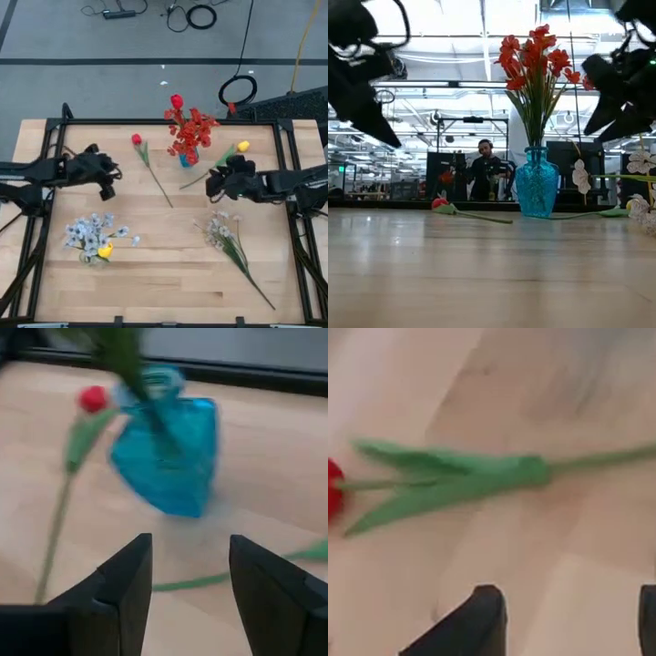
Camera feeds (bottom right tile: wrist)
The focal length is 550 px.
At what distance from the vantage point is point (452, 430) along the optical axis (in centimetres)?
28.7

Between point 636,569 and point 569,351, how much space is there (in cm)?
13.0

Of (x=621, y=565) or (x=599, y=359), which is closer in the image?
(x=621, y=565)

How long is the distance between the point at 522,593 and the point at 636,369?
0.421ft

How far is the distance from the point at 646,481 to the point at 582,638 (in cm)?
7.6

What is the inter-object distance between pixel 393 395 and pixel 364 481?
0.066 meters

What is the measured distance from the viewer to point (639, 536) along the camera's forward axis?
0.230 m

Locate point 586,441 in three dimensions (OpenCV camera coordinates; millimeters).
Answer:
(46, -24, 262)

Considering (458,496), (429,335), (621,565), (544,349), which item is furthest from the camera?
(429,335)

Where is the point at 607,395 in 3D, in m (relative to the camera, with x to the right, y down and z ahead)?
(0.058, -0.048, 0.273)

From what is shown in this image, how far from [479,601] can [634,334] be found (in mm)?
230

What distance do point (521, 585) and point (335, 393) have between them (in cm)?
16.8

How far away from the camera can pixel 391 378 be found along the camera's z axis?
0.320 metres

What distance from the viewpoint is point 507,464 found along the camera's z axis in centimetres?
25.5

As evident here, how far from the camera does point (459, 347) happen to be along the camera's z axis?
31.8 centimetres

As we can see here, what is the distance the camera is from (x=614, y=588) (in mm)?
221

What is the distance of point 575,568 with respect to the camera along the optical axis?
230 mm

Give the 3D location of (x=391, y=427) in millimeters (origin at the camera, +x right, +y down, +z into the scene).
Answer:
(-53, -34, 300)

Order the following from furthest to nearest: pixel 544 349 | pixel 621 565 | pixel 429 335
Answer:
pixel 429 335 > pixel 544 349 > pixel 621 565

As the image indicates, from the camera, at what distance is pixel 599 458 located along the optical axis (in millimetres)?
253

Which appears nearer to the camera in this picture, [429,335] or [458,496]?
[458,496]

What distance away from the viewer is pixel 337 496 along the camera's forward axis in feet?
0.888

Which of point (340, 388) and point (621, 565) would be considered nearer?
point (621, 565)
